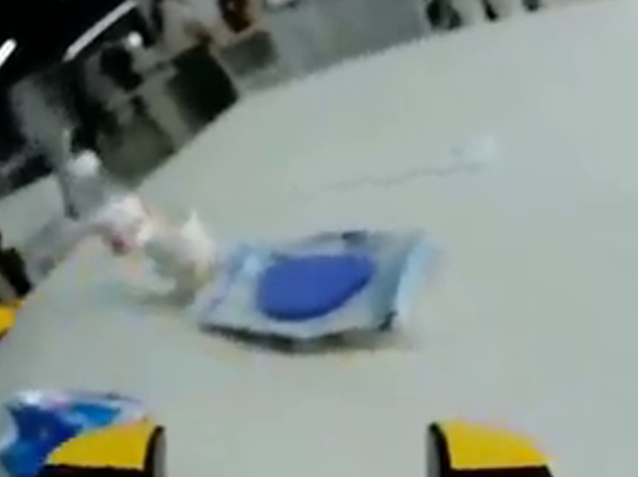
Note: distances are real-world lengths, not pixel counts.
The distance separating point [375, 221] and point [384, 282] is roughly 10.3 cm.
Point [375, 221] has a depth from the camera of 43.7 cm.
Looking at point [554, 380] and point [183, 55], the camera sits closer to point [554, 380].
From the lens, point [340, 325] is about 32.4 cm away.
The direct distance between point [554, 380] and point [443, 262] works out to 14.1 cm.
